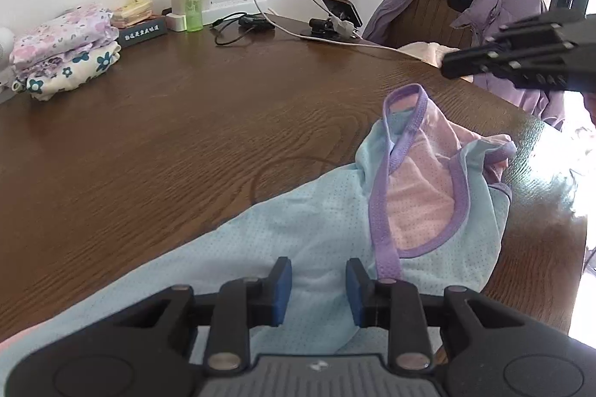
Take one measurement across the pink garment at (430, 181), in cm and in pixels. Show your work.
True size ≈ 4.6 cm
Edge pixels: (399, 166), (454, 194)
Size in the image = √((454 - 399)² + (194 - 166)²) = 62 px
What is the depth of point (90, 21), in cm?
30.8
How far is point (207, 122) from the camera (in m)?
0.278
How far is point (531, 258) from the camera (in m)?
0.190
